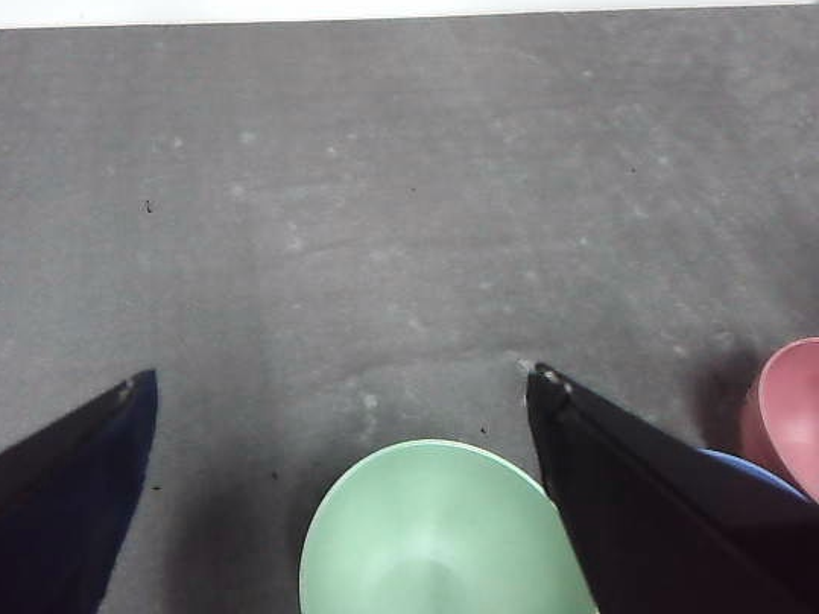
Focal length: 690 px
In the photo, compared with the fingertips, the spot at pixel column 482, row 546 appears lower.
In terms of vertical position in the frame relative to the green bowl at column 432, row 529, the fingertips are further up.
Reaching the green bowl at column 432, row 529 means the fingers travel 0.05 m to the right, 0.23 m down and 0.22 m forward.
